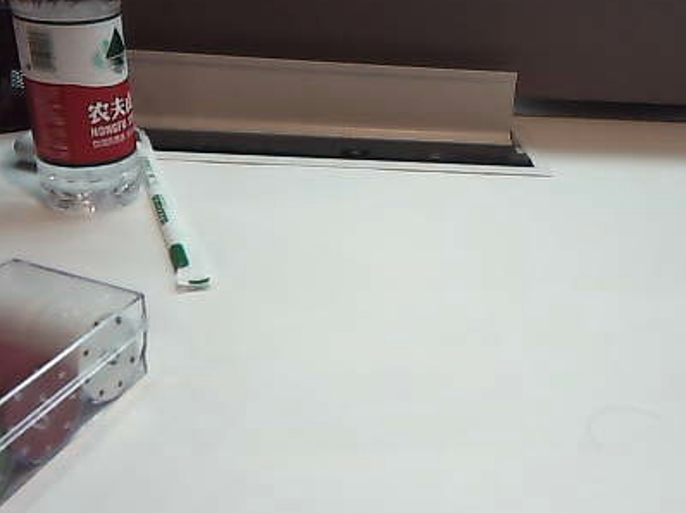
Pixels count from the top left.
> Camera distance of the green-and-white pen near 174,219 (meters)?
about 0.516 m
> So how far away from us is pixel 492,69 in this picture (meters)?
about 0.715 m
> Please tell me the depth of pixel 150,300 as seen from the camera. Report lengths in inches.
about 17.3 in
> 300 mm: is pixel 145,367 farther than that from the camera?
yes
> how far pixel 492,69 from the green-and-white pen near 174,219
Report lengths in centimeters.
about 35.0 cm
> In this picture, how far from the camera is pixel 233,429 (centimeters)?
about 34.8 cm
